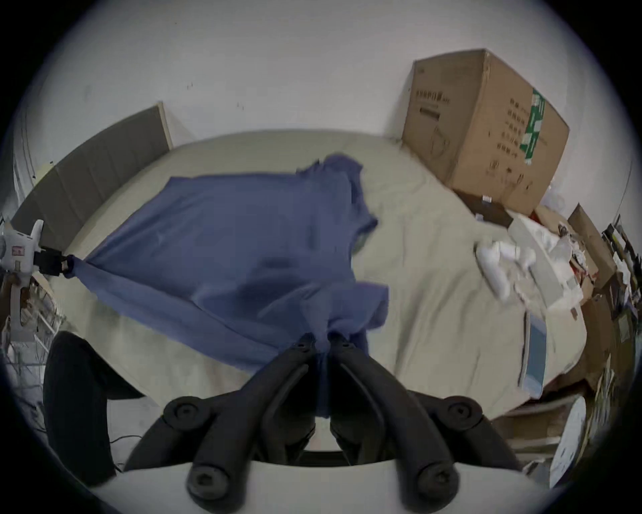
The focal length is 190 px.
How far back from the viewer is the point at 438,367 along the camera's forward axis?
0.177 metres

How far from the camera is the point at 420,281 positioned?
0.262 m

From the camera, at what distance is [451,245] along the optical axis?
0.319 metres

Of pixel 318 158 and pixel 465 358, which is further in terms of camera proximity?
pixel 318 158

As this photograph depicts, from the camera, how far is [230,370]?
17.1 cm

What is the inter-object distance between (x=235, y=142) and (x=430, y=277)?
0.956 meters

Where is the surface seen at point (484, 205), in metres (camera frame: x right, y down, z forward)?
(0.538, -0.172, 0.459)

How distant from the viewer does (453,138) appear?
0.433 meters

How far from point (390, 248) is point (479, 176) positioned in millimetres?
499

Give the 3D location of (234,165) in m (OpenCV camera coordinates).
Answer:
(-0.278, -0.298, 0.529)

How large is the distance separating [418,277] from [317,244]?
0.162 metres

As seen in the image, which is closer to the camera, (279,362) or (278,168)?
(279,362)

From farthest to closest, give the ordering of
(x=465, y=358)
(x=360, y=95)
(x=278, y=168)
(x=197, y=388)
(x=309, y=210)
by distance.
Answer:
(x=360, y=95), (x=278, y=168), (x=309, y=210), (x=465, y=358), (x=197, y=388)

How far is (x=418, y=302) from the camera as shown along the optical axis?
239mm

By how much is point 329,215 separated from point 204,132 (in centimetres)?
120.5

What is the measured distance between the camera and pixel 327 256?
25.9 centimetres

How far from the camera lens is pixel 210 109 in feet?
2.582

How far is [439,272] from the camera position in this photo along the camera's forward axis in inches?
10.85

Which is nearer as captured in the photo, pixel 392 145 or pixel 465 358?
pixel 465 358

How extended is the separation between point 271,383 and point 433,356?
0.214m

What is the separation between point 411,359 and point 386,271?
132 mm

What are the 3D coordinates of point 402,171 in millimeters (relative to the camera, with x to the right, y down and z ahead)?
(260, -273, 533)

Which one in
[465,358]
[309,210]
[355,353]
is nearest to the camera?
[355,353]
